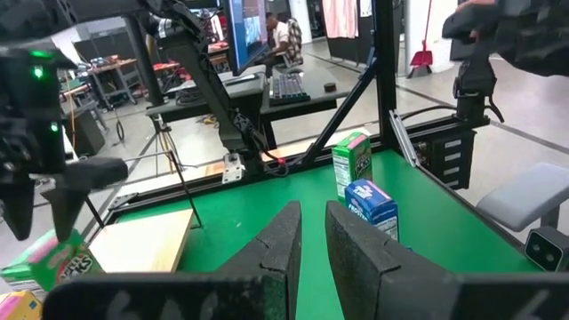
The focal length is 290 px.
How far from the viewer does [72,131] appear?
137.38 inches

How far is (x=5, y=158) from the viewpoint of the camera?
0.903 ft

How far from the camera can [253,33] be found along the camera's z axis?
3.726 feet

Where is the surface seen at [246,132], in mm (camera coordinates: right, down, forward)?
(-94, -69, 672)

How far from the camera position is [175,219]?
0.577 meters

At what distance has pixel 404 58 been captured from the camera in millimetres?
4382

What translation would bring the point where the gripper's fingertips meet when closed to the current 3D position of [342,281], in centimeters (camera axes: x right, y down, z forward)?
(0.6, 1.5, -2.7)

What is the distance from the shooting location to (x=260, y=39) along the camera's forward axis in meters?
1.255

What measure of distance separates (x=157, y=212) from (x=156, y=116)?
1.904 ft

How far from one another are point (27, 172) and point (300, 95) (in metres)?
0.907

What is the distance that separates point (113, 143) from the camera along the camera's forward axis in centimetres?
392.1

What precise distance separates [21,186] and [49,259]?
0.093 metres

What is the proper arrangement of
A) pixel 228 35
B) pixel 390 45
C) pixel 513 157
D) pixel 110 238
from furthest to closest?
pixel 513 157
pixel 228 35
pixel 390 45
pixel 110 238

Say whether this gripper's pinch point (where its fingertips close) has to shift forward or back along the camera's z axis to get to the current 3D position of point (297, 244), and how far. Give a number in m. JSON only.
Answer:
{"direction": "back", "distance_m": 0.031}

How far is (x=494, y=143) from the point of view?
2378mm

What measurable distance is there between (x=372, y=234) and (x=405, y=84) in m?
4.516

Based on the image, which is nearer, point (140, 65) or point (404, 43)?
point (140, 65)

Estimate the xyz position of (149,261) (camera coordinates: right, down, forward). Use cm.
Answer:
(-22.8, 16.5, 47.6)

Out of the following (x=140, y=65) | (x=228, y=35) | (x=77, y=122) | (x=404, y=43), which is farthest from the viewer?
(x=404, y=43)

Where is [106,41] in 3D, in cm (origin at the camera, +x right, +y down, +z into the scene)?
(-267.0, -179.2, 420.6)

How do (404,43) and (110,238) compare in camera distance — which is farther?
(404,43)

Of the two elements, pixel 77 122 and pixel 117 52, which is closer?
pixel 77 122

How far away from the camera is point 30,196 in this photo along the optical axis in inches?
13.70

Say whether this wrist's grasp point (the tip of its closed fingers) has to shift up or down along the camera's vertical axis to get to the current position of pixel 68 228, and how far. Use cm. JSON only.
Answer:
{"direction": "down", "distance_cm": 5.8}

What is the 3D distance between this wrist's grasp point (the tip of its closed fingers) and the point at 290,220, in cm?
2.6

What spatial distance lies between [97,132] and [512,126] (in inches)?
188.28

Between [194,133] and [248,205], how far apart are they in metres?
3.499
